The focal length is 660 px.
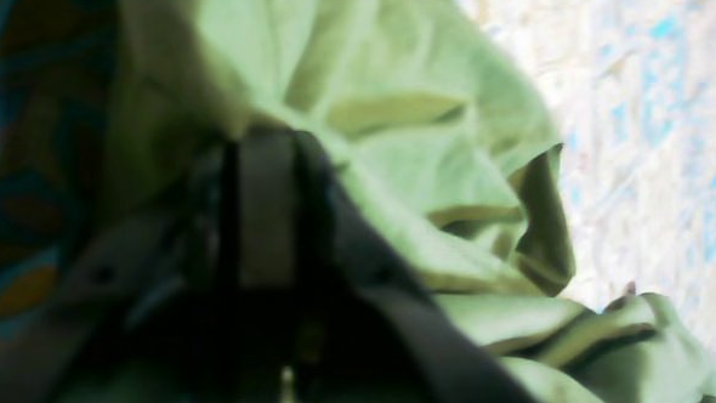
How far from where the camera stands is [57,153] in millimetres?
138

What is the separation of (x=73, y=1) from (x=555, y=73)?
0.269 metres

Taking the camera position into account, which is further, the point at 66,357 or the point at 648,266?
the point at 648,266

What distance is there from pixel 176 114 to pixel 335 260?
0.052 meters

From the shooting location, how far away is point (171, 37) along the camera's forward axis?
0.120 meters

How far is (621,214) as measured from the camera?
1.526 ft

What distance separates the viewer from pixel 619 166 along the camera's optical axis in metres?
0.450

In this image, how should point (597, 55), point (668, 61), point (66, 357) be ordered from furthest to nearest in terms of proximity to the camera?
point (668, 61), point (597, 55), point (66, 357)

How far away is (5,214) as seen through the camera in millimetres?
129

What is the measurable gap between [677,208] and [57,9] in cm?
55.3

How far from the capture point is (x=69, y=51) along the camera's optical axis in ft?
0.454

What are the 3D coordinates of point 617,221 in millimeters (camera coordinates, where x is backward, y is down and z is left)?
(-461, 14, -166)

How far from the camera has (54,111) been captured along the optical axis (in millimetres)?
137

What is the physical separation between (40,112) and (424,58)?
0.122m

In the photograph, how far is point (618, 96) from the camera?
0.435 meters

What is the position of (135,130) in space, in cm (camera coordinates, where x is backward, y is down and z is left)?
(-13.0, -1.5, 4.6)

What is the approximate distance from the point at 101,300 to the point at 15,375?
16mm

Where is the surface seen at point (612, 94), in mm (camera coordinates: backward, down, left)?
(-426, -64, -150)

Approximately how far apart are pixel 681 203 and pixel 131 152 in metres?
0.550

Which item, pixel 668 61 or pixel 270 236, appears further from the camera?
pixel 668 61

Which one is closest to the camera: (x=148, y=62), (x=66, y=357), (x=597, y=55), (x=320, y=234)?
(x=66, y=357)

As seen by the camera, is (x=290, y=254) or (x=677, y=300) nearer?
(x=290, y=254)

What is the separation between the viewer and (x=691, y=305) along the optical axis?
653mm
